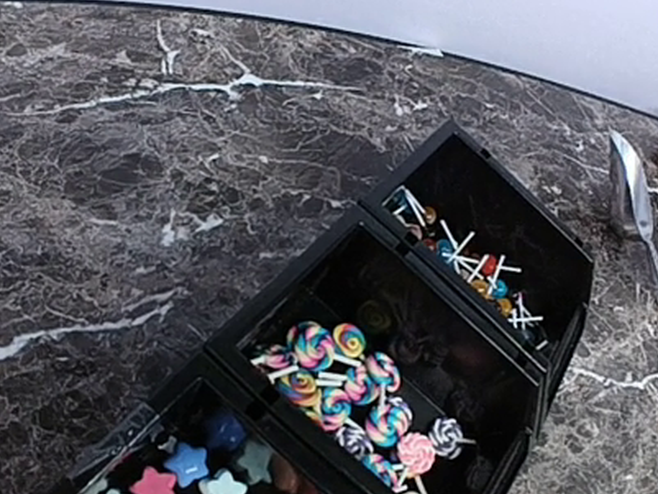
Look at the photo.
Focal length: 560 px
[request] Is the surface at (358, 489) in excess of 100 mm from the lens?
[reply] Yes.
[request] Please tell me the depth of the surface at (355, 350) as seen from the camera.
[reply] ~334 mm.
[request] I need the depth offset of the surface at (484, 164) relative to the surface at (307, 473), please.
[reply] ~155 mm.
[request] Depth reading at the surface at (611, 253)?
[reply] ~512 mm.
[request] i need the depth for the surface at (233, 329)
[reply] ~237 mm.
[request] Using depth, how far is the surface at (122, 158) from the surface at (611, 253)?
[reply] ~450 mm.
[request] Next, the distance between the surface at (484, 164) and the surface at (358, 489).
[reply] ~237 mm.
